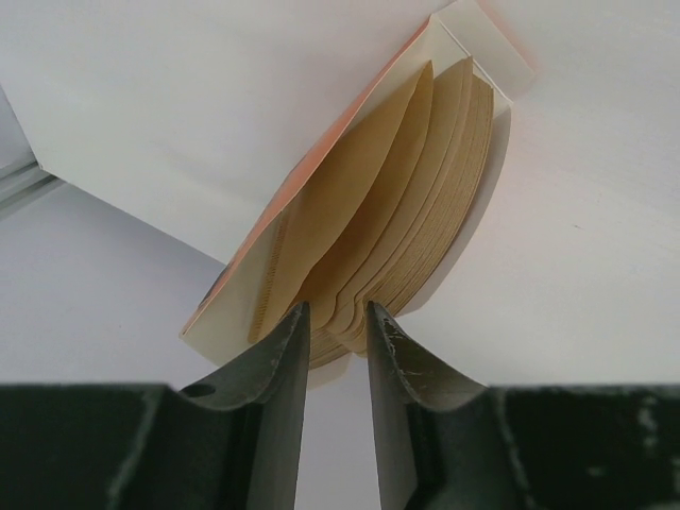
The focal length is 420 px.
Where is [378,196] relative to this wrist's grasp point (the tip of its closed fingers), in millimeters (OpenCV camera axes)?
(16, -43, 22)

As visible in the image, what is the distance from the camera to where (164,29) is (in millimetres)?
244

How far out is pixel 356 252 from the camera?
171 millimetres

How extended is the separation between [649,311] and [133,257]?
429mm

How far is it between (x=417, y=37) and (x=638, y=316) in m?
0.18

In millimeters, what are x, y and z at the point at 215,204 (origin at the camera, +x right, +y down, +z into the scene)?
(-103, -43, 331)

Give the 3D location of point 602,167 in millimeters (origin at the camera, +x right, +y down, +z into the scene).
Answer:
(115, -40, 182)

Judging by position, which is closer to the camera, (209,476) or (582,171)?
(209,476)

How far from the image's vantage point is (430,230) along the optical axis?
0.534 feet

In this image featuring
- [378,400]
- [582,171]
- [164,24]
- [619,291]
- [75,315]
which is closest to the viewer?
[378,400]

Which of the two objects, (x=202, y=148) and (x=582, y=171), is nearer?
(x=582, y=171)

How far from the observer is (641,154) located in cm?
17.2

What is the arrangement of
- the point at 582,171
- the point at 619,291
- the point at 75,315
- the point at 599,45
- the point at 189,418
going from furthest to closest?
1. the point at 75,315
2. the point at 619,291
3. the point at 582,171
4. the point at 599,45
5. the point at 189,418

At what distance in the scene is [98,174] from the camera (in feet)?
1.26

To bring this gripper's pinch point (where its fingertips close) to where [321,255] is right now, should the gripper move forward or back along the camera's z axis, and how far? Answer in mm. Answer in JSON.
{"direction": "forward", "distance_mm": 22}

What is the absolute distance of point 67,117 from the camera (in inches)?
13.71

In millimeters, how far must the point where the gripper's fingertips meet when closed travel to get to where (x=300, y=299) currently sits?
38

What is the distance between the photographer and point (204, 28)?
0.756 feet

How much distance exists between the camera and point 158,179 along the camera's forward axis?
0.34 metres

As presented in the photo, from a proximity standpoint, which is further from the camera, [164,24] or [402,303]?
[164,24]

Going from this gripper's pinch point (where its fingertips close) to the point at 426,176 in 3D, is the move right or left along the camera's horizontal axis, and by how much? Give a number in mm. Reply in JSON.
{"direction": "right", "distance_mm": 35}

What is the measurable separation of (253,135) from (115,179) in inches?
7.35

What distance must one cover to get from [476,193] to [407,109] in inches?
1.84

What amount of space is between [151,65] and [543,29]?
0.23 m

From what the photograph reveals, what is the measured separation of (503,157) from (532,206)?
0.05 metres

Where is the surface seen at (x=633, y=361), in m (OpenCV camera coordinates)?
(0.171, 0.061, 0.242)

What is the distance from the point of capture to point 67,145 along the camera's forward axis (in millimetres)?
377
